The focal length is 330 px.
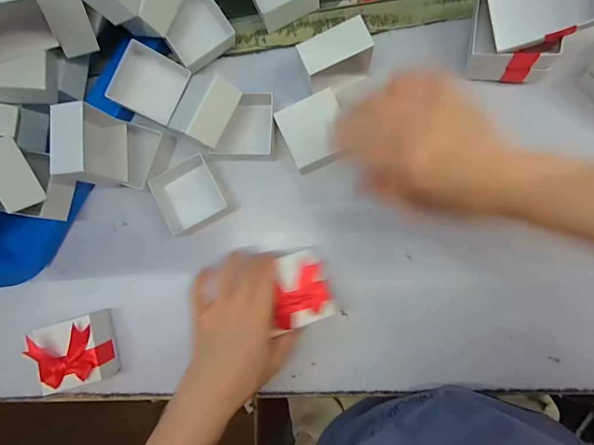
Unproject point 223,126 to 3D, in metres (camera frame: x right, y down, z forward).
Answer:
(-0.077, -0.101, 0.338)

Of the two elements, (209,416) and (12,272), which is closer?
(209,416)

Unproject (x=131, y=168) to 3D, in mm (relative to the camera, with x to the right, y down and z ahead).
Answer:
(-194, -64, 379)

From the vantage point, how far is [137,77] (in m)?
0.36

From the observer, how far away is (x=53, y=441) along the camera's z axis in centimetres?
83.1

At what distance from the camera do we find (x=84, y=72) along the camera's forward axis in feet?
1.24

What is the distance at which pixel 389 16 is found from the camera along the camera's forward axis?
0.37m

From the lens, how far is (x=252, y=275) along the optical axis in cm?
31.7

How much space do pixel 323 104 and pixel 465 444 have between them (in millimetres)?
313

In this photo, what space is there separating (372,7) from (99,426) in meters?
1.14

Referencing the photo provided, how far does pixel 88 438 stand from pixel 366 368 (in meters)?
0.91

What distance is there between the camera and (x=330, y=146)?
0.34 meters

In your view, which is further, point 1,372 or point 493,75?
point 1,372

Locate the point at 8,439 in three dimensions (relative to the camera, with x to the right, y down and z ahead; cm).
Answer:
(-65.2, 48.7, 75.9)

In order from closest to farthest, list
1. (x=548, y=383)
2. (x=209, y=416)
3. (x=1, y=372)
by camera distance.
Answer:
1. (x=209, y=416)
2. (x=548, y=383)
3. (x=1, y=372)

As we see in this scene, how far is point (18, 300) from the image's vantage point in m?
0.41

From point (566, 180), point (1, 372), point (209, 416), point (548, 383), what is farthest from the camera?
point (1, 372)

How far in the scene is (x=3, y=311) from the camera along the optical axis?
40.8 centimetres

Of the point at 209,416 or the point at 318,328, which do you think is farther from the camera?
the point at 318,328

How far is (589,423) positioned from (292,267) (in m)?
0.56

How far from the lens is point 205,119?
32.6 centimetres

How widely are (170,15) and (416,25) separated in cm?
27.0

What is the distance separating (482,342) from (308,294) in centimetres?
18.4
